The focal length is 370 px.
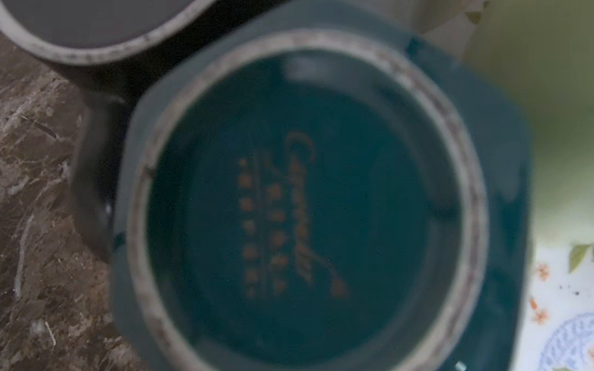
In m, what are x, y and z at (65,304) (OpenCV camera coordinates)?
(-0.118, 0.057, 0.186)

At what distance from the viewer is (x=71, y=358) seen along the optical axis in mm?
180

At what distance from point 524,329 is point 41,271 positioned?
8.95 inches

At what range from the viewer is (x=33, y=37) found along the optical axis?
0.274 feet

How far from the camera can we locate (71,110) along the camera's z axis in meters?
0.20

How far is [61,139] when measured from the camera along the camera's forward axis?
0.20 meters

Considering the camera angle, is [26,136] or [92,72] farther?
[26,136]

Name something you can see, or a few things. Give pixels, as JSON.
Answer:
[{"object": "teal mug", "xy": [311, 238]}]

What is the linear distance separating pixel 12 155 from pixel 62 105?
0.04 meters

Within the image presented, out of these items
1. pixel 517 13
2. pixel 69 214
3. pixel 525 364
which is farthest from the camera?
pixel 69 214

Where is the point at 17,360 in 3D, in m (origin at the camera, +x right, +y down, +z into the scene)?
(-0.145, 0.086, 0.187)

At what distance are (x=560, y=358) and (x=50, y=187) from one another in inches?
9.69

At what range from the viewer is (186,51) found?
79 millimetres

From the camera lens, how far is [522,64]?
0.250ft

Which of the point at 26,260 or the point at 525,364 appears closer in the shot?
the point at 525,364

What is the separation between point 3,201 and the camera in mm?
205

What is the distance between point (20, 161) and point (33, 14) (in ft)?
0.51

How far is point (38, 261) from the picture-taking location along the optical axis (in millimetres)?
194
